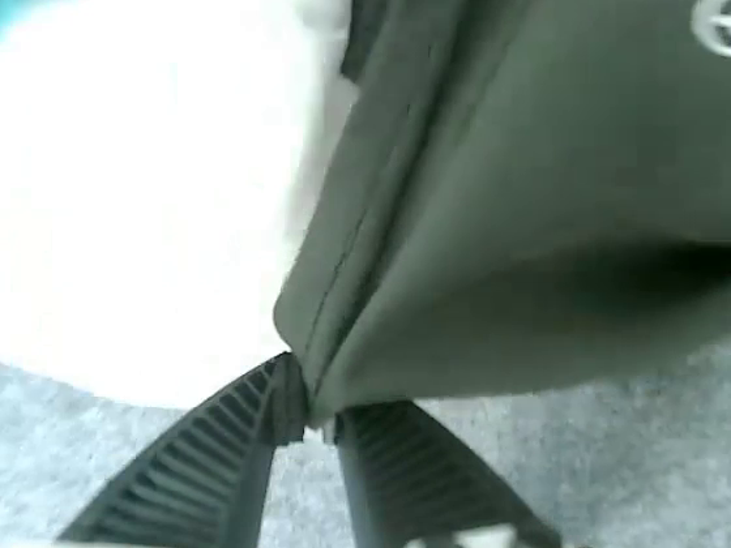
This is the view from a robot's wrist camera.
**Question:** I want the depth gap: how far behind the spot at 233,444 is the spot at 615,144 in cm? Number only.
**Answer:** 3.5

**Question:** For this image, determine the depth of the spot at 638,459. Measure in cm. Number only.
**Answer:** 24.5

**Question:** What's the depth of the spot at 652,39 in this frame in cm? Number only.
**Answer:** 13.3

**Question:** Find the distance between the spot at 573,281 and the camera. Measure in cm. Number only.
**Answer:** 14.4

